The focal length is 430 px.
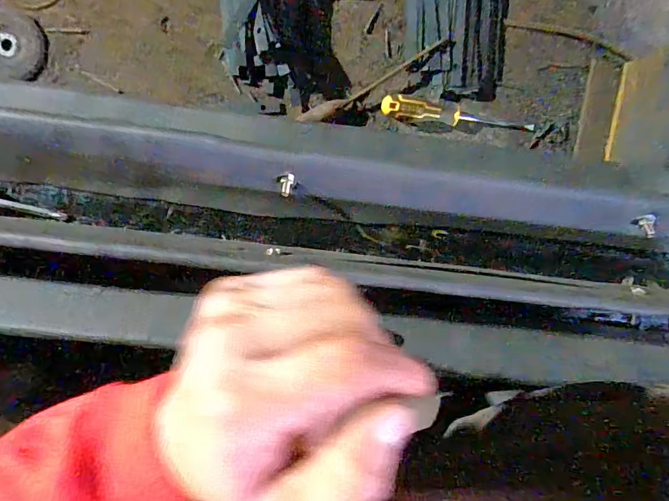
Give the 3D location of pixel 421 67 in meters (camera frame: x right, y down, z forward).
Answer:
(0.120, -0.252, 0.594)

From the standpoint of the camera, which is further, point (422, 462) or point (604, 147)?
point (604, 147)

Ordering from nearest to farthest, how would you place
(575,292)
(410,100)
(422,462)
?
(422,462) < (575,292) < (410,100)

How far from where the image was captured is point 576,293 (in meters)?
0.407

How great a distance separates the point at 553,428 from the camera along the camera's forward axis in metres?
0.323

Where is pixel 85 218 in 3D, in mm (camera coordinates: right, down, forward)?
(-207, -27, 363)

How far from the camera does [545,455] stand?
31.9cm

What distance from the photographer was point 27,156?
0.344 meters

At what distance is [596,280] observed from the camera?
0.399m

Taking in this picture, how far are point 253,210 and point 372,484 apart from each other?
0.274 m

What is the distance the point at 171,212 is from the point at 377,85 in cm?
36.5

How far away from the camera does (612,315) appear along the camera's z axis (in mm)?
389

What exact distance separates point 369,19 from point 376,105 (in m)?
0.116

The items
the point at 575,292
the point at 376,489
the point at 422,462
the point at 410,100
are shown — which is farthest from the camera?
the point at 410,100

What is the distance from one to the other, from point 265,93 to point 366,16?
175 mm

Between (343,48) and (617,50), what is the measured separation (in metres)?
0.387

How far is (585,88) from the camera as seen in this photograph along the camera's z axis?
0.619m

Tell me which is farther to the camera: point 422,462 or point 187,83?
point 187,83

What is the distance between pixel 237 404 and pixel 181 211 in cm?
26.4

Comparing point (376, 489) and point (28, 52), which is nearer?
point (376, 489)

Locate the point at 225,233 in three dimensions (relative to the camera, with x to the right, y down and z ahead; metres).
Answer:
(-0.093, -0.015, 0.373)

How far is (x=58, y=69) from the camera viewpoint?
1.934 feet

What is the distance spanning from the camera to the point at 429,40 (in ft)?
1.923
